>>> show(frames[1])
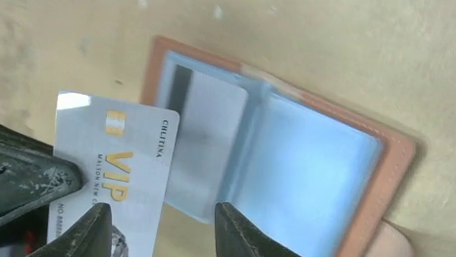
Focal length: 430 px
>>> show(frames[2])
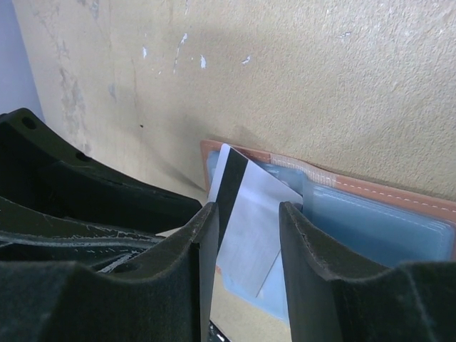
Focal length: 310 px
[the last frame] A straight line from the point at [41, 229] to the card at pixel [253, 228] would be 4.1 in long.
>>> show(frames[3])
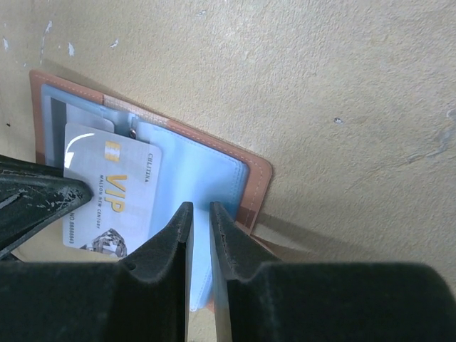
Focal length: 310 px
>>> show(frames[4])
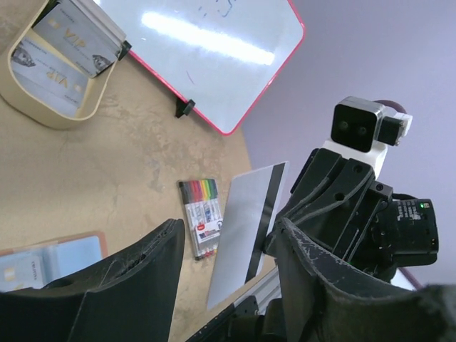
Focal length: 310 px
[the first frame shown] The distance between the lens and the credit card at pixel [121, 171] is 7.5 in.
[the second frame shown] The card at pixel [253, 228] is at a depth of 6.8 in.
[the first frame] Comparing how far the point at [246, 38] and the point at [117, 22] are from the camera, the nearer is the point at [246, 38].
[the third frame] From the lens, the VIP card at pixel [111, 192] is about 6.9 in away.
